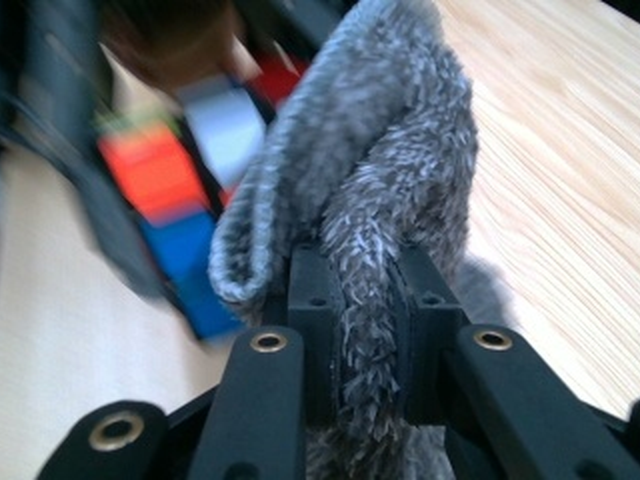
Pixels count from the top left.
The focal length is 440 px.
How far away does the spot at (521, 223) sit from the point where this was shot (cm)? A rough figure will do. 26 centimeters
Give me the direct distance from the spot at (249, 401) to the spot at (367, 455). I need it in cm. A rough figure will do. 4 centimeters
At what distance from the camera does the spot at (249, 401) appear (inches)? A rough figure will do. 2 inches
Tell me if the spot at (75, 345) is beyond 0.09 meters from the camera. yes
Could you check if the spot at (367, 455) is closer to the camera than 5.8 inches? yes
